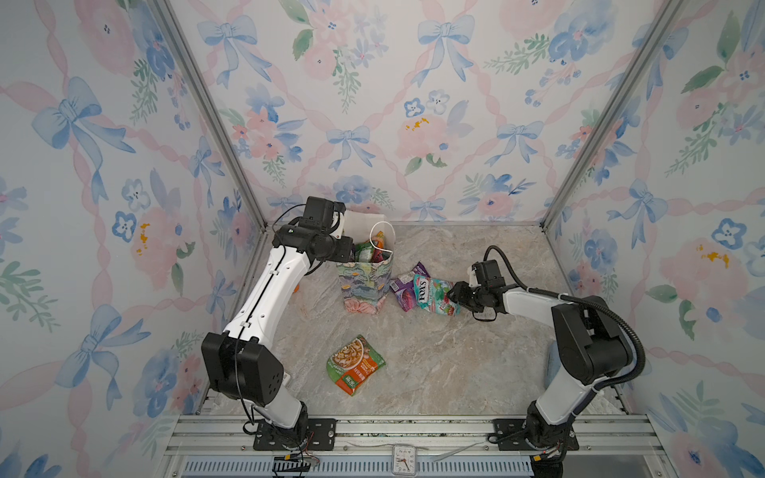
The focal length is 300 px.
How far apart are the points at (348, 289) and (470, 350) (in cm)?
41.2
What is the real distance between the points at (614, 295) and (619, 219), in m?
0.230
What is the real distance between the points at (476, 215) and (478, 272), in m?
0.497
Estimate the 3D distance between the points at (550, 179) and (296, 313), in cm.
102.8
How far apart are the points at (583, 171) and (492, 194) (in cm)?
30.6
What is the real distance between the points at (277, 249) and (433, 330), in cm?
58.4
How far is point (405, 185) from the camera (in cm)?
112.9
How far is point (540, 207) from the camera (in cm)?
121.8
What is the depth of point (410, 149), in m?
1.023
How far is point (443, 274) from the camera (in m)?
1.080
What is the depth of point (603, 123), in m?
0.910
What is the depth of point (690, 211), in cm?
66.8
